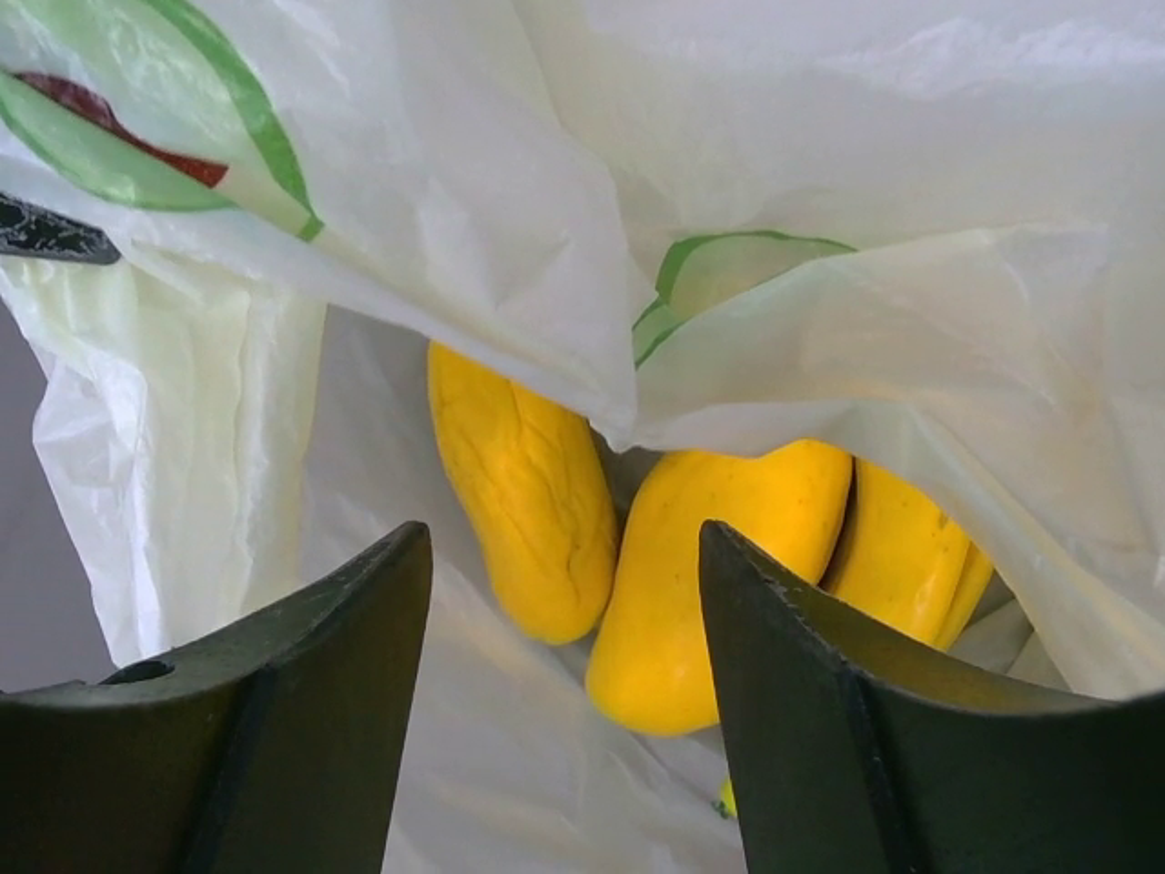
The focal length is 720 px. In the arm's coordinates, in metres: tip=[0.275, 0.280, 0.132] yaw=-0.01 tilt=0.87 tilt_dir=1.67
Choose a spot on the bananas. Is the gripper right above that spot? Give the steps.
Bananas: at (528, 492)
Spot straight below the gripper: (598, 503)
Offset right in the picture ≈ -0.020 m
Offset up in the picture ≈ 0.004 m
Picture right, in the arm's axes = (cos(yaw), sin(yaw)) = (cos(-0.01), sin(-0.01)) = (1.000, -0.010)
Picture up, in the arm's axes = (-sin(yaw), cos(yaw)) = (0.010, 1.000)
Move = offset right × picture right + offset up × picture up = -0.020 × (1.000, -0.010) + 0.004 × (0.010, 1.000) = (-0.020, 0.004) m
New position = tip + move = (0.275, 0.280) + (-0.020, 0.004) = (0.255, 0.284) m
Distance to move = √((-0.020)² + 0.004²) = 0.02040 m
Lined up (within 0.02 m)? 0.02040 ≥ 0.02, so no
